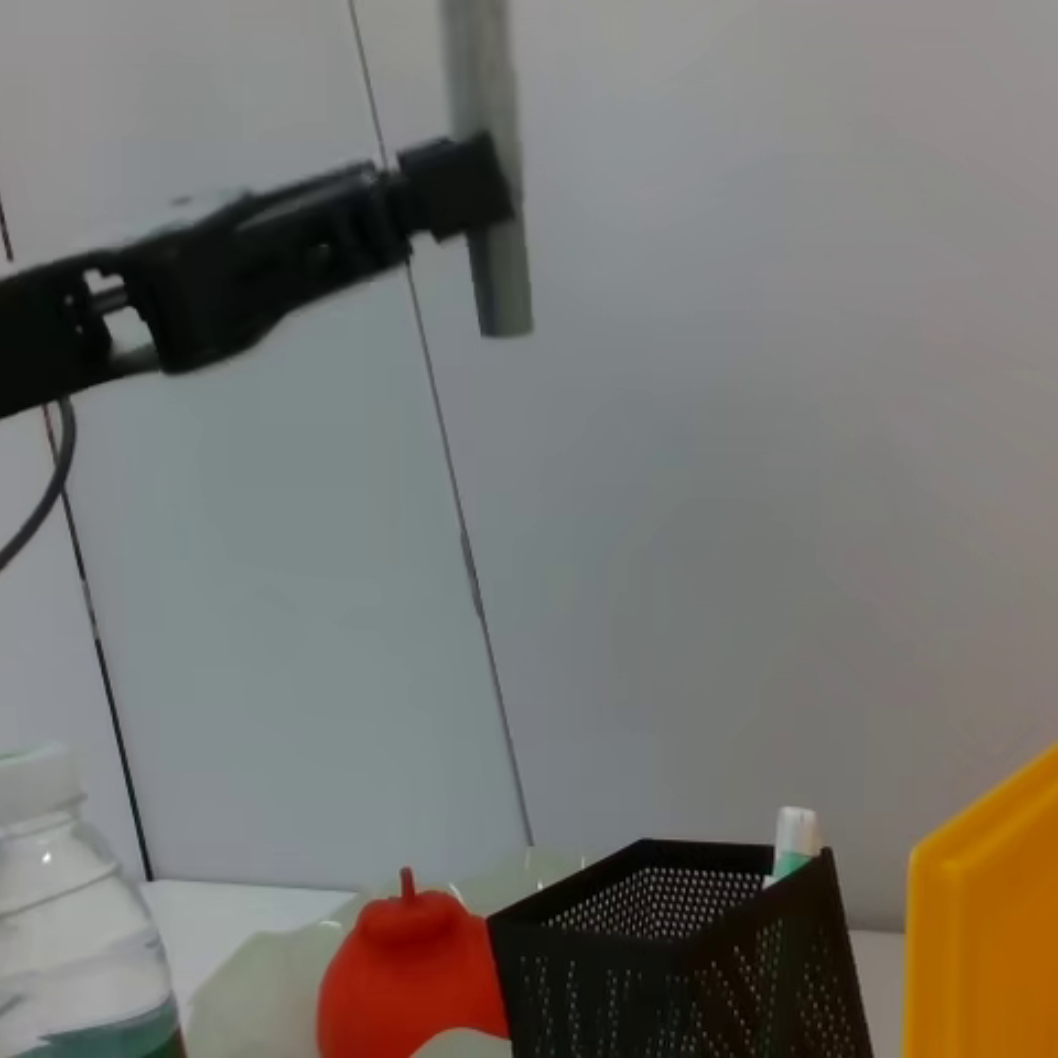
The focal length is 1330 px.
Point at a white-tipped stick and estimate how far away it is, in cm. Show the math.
Position in the image: (792, 838)
Edges: (793, 871), (804, 808)
Size in pixels = sqrt((804 - 793)**2 + (871 - 808)**2) = 64 px
True size ~ 1.7 cm
Depth = focal length * true size / size in pixels = 1330 * 1.7 / 64 = 35.3 cm
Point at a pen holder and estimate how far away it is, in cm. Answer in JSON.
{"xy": [677, 959], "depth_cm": 32.7}
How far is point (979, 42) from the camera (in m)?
0.507
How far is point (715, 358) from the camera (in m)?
0.604
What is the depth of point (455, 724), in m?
0.764
